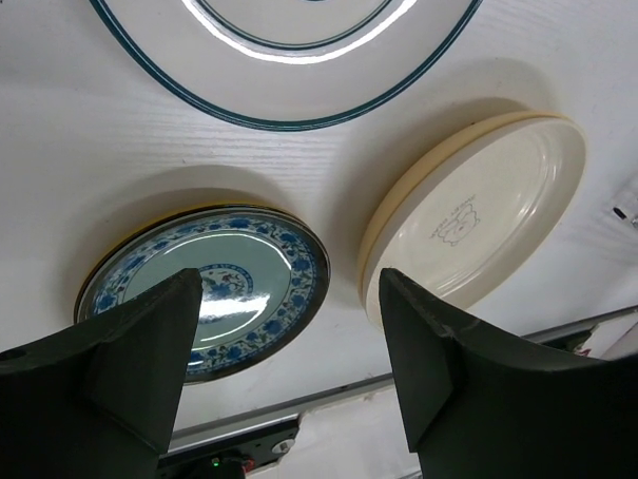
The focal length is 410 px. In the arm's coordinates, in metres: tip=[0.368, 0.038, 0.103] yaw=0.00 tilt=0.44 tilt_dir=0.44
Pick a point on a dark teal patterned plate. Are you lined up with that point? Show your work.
Dark teal patterned plate: pixel (262, 263)
Going straight down, the gripper lands at: (223, 160)
Offset right in the image ≈ 0.013 m
Offset up in the image ≈ -0.074 m
Image right, in the arm's axes = (cos(yaw), sin(yaw)) = (cos(0.00), sin(0.00)) = (1.000, 0.000)
Image up, in the arm's axes = (-sin(yaw), cos(yaw)) = (0.000, 1.000)
Move = offset right * image right + offset up * image up = 0.013 * (1.000, 0.000) + (-0.074) * (0.000, 1.000) = (0.013, -0.074) m
Goal = tip + move = (0.368, 0.038) + (0.013, -0.074) = (0.381, -0.036) m
Length of the move = sqrt(0.013^2 + (-0.074)^2) = 0.075 m
Lined up (within 0.02 m)? 0.075 >= 0.02, so no
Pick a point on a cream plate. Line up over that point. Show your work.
Cream plate: pixel (470, 225)
Going straight down, the gripper lands at: (223, 160)
Offset right in the image ≈ 0.186 m
Offset up in the image ≈ -0.101 m
Image right, in the arm's axes = (cos(yaw), sin(yaw)) = (cos(0.00), sin(0.00)) = (1.000, 0.000)
Image up, in the arm's axes = (-sin(yaw), cos(yaw)) = (0.000, 1.000)
Move = offset right * image right + offset up * image up = 0.186 * (1.000, 0.000) + (-0.101) * (0.000, 1.000) = (0.186, -0.101) m
Goal = tip + move = (0.368, 0.038) + (0.186, -0.101) = (0.554, -0.063) m
Length of the move = sqrt(0.186^2 + (-0.101)^2) = 0.212 m
Lined up before the move (within 0.02 m)? 0.212 >= 0.02, so no
